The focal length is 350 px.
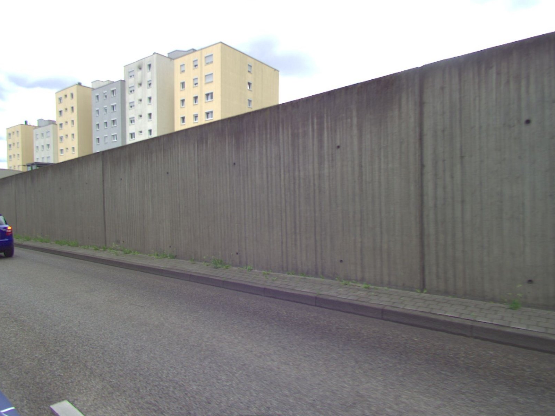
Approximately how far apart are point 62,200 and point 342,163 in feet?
41.0

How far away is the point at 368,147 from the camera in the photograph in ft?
18.6

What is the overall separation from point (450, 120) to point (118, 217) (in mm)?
9635

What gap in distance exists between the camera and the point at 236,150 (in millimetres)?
7533

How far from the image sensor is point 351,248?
596 centimetres

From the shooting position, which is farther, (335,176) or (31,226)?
(31,226)

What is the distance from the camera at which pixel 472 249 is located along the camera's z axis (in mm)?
4893

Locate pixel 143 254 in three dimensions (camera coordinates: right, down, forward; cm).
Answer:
(-396, 134, 995)

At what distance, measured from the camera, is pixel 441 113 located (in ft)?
16.7

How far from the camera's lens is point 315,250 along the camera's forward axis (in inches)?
253

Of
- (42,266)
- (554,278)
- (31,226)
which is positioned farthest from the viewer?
(31,226)

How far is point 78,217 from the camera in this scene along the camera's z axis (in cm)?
1269

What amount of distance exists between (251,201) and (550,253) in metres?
4.87

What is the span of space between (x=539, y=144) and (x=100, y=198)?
11.7 m

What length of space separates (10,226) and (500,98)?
42.1 feet

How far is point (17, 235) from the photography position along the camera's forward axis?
10.5m

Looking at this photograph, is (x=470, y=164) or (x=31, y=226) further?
(x=31, y=226)

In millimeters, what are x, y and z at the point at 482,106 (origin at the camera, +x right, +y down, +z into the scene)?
(2690, -1294, 4754)

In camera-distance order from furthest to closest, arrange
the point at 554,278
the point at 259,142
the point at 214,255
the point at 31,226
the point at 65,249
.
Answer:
the point at 31,226 > the point at 65,249 > the point at 214,255 > the point at 259,142 > the point at 554,278

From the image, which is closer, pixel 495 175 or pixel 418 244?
pixel 495 175

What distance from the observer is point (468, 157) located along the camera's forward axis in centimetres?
490

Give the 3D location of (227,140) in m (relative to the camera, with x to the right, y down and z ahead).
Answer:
(-1.12, -1.47, 7.67)

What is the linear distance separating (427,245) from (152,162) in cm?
735
